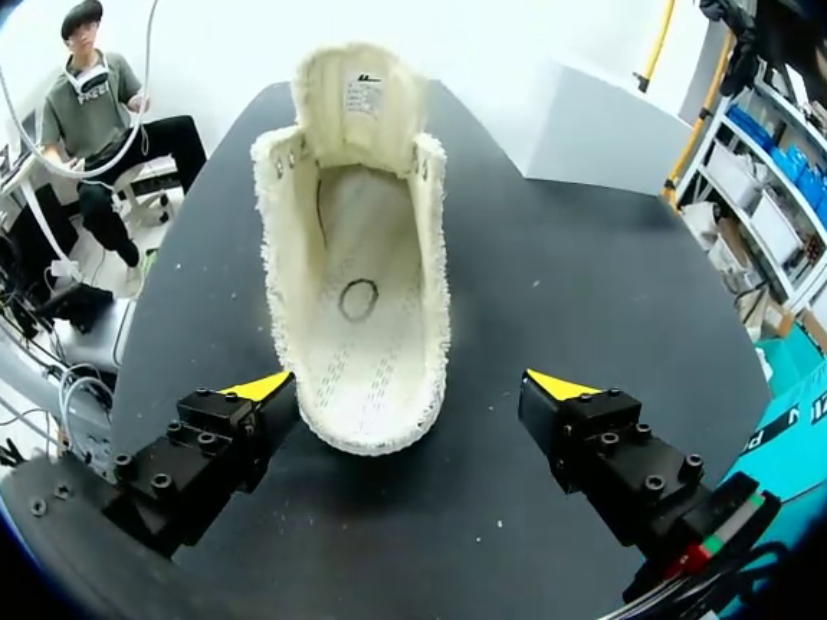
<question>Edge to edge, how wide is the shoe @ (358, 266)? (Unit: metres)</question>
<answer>approximately 0.079 metres</answer>
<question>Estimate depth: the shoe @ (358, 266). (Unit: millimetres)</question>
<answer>approximately 195 millimetres</answer>
